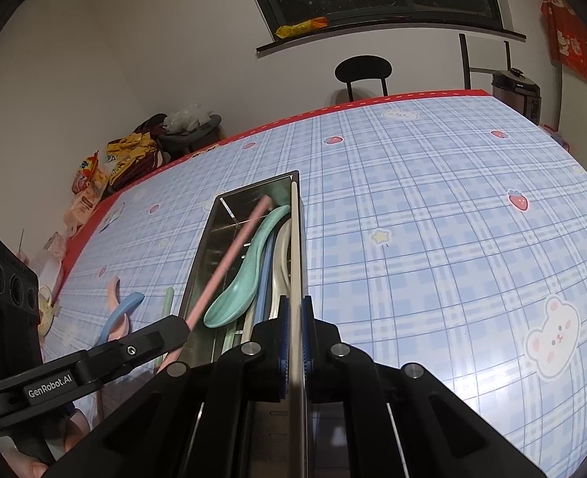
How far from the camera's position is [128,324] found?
0.211 m

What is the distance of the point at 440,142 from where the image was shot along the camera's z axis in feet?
0.856

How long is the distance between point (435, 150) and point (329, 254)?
0.202 metres

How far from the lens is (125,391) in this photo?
164mm

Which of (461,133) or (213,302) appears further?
(461,133)

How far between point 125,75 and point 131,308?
1469 mm

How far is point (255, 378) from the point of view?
69mm

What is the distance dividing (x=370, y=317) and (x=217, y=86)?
1.298 m

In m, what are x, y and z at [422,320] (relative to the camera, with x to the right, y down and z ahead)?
(0.087, 0.055, 0.139)

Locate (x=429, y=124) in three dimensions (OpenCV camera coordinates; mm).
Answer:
(211, -179, 301)

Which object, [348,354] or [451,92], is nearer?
[348,354]

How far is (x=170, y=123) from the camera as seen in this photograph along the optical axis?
3.118ft

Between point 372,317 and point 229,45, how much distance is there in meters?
1.286

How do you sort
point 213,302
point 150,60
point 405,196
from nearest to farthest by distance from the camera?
point 213,302
point 405,196
point 150,60

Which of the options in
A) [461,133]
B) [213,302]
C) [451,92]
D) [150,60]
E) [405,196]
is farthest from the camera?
[150,60]

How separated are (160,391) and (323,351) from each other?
0.058 m

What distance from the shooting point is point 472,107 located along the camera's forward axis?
0.305m

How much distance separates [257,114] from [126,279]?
1.115m

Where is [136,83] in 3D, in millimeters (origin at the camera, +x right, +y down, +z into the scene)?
(-917, -907, 958)

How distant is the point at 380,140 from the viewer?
306 millimetres

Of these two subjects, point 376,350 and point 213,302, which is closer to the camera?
point 376,350

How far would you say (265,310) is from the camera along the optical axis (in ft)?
0.560

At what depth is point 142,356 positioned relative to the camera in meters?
0.101
